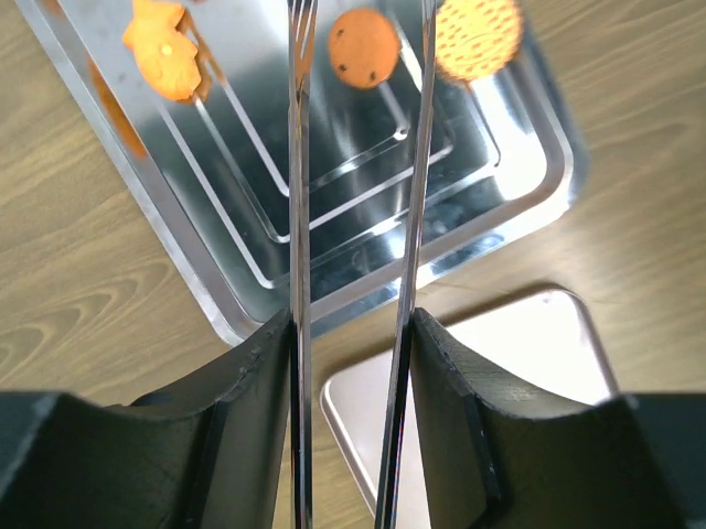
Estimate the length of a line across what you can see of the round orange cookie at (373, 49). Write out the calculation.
Real span ≈ 4.3 cm
Edge pixels: (328, 49), (400, 49)
Span in the image = 400 - 328 = 72 px
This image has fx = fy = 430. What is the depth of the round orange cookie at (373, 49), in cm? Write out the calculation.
Depth = focal length × real span / span in the image = 430 × 4.3 / 72 = 25.7 cm
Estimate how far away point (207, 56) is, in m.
0.270
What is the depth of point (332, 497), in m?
0.324
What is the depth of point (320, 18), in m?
0.261
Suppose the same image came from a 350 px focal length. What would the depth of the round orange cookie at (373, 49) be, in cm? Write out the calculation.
Depth = focal length × real span / span in the image = 350 × 4.3 / 72 = 20.9 cm
